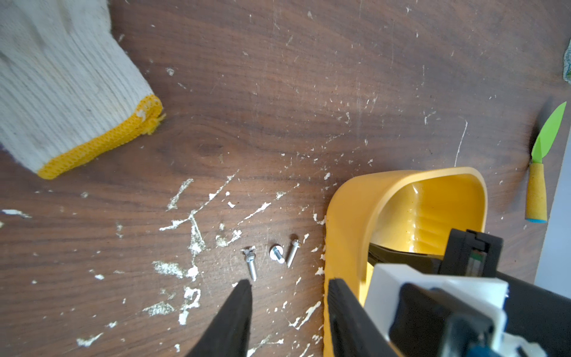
**Along the gripper's forward direction, how far do the fingertips have left to the yellow cuff seen at (143,122)? Answer in cm. Format: JSON**
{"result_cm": 6.0}

**Suppose you drive the end effector forward by 4 centimeters. Would you still come up short of the screw seen at (294,242)? Format: JSON**
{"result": true}

**What's the straight-line gap from fingertip to the white knitted glove seen at (80,103)? Answer in cm. Format: JSON**
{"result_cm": 14.4}

**Q: in the end effector's frame, how should the end effector translate to align with the yellow cuff seen at (143,122)? Answer in cm. Format: JSON Use signs: + is right and down.**
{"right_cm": -8.7, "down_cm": -6.1}

**My fingers vs the screw seen at (294,242): how far apart, left to right? Answer in cm. Format: JSON Use signs: + is right.**
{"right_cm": 0.6}

